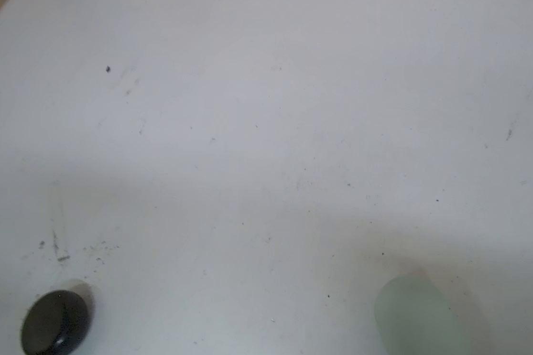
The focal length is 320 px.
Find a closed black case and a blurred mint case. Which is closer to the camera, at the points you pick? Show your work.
Closed black case: at (56, 326), depth: about 23.3 cm
Blurred mint case: at (422, 335), depth: about 17.1 cm
Comparison: 17.1 < 23.3
Closer: blurred mint case
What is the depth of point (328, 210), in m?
0.236
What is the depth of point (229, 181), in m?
0.266
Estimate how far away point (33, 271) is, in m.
0.281
